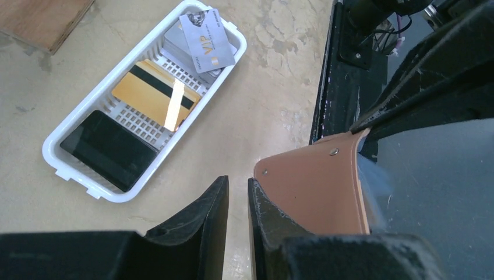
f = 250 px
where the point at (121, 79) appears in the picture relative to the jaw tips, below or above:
above
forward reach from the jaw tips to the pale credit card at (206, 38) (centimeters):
24.8
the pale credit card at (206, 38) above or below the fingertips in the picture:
above
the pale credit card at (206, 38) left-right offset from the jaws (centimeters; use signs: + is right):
-5.1
